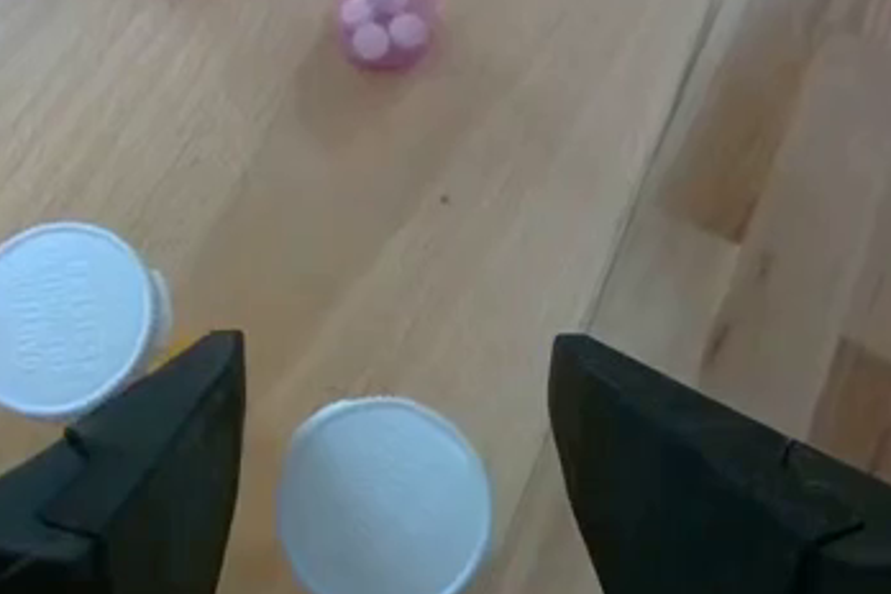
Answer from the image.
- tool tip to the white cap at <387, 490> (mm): 17
